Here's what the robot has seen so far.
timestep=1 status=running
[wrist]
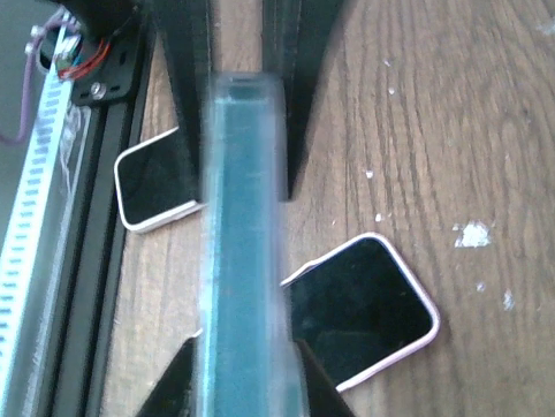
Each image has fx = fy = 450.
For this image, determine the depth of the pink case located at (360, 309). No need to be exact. 0.28 m
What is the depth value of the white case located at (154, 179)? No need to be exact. 0.36 m
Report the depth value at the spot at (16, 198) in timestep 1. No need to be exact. 0.41 m
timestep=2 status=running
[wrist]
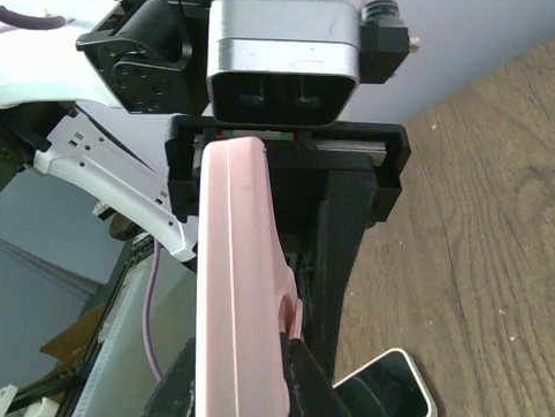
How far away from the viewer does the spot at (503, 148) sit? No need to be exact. 0.51 m
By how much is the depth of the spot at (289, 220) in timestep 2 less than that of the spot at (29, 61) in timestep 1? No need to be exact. 0.26 m
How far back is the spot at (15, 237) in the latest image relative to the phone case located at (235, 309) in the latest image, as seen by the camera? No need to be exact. 3.17 m
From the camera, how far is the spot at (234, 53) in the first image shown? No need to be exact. 0.40 m
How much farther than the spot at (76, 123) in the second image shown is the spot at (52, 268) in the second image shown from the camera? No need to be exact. 2.99 m
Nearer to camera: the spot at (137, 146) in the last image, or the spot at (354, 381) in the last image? the spot at (354, 381) in the last image
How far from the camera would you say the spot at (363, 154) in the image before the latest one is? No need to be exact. 0.33 m
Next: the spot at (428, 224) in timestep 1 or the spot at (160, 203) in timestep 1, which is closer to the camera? the spot at (428, 224) in timestep 1
